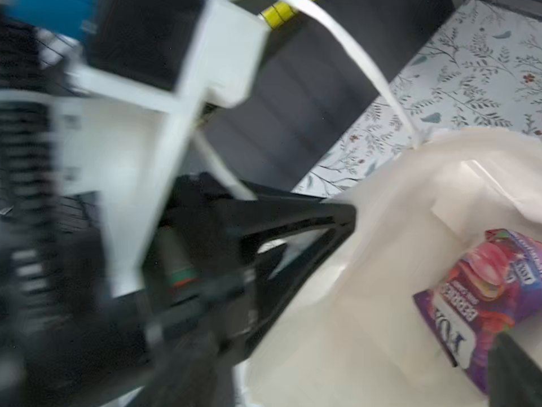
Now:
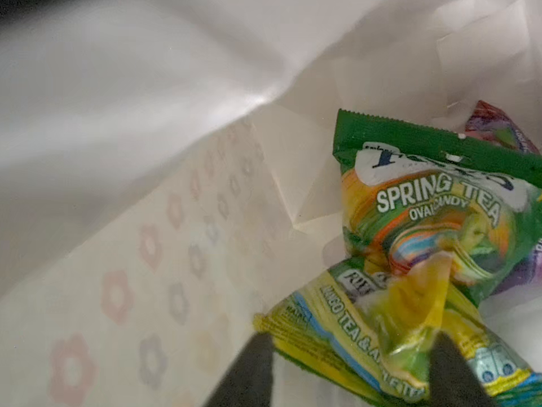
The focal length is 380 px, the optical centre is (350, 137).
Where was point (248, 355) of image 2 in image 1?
on the gripper
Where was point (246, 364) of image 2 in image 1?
on the gripper
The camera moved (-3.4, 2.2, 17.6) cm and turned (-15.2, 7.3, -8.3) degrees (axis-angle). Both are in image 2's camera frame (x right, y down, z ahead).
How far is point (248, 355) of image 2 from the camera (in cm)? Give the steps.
Match in image 1: it moves with the camera, so can't triangulate
Estimated depth: about 8.3 cm
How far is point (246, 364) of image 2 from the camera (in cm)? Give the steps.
Match in image 1: it moves with the camera, so can't triangulate
Estimated depth: about 8.1 cm
